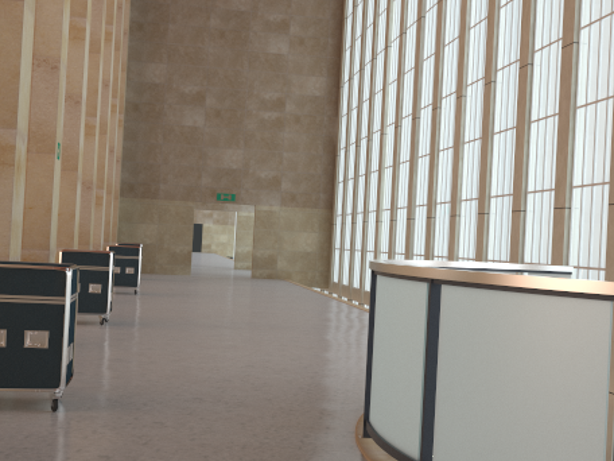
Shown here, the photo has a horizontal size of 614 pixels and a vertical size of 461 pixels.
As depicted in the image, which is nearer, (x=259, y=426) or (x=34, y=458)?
(x=34, y=458)

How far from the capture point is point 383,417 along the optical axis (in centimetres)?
1071

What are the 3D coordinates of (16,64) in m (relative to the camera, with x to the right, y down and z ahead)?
(-4.62, -2.67, 19.82)

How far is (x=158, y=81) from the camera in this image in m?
60.5

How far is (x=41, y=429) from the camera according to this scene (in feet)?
38.8

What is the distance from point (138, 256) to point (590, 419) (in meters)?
32.0

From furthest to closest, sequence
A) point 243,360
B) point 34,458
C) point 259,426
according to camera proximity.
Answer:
point 243,360, point 259,426, point 34,458

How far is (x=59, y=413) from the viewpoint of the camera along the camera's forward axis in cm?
1292

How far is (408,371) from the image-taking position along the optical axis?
9.92 meters

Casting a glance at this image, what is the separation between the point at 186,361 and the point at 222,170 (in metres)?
42.6

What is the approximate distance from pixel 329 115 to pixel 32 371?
49.3m

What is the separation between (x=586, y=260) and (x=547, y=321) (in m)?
16.3

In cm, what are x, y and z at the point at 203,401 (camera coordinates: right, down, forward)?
(-120, 200, 1427)

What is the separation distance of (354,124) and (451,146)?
66.7 feet

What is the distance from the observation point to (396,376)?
10.3 meters

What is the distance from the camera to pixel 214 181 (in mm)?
60840

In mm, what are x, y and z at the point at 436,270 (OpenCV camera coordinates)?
(1011, 310, 9237)

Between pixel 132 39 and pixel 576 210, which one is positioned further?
pixel 132 39

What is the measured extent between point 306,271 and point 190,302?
85.0 ft

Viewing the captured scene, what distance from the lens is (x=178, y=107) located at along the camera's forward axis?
60.7 metres

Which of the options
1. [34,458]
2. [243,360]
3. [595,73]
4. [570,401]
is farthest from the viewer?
[595,73]

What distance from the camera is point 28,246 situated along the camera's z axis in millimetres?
26318

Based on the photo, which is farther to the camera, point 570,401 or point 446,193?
point 446,193
